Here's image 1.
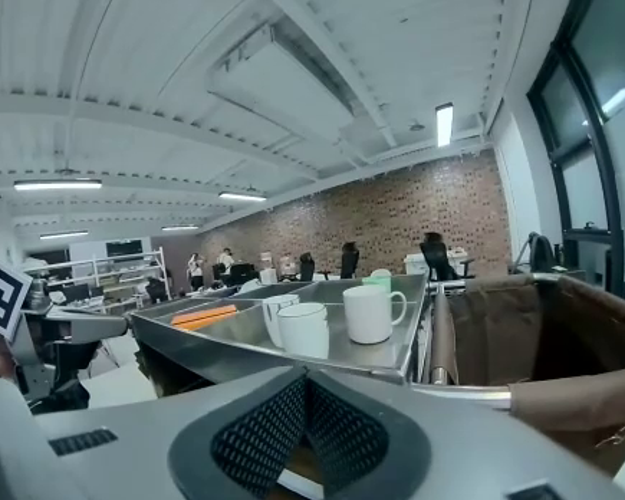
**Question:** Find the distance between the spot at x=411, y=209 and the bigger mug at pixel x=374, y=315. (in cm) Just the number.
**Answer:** 382

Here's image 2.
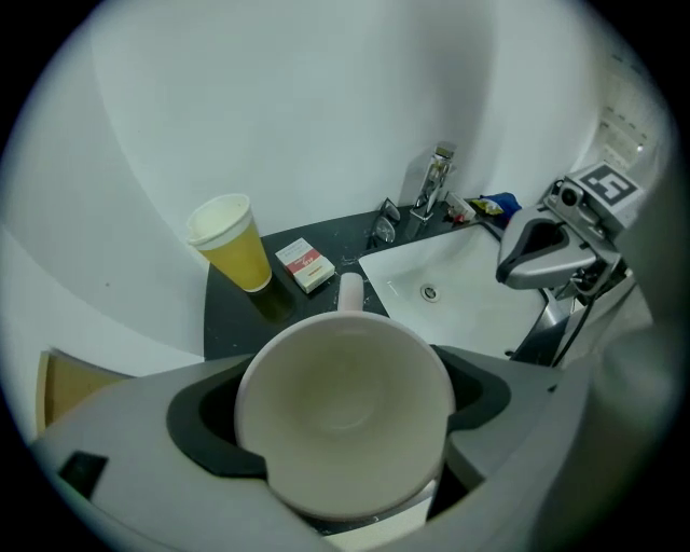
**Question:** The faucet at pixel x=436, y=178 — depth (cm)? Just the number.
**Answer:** 29

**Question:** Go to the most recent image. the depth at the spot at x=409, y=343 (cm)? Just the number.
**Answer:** 7

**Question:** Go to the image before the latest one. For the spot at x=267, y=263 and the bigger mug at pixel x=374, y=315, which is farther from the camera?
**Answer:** spot at x=267, y=263

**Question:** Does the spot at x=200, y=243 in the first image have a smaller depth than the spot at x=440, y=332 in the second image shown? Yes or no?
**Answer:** No

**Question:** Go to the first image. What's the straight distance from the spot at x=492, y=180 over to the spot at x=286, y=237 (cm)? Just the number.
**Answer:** 423

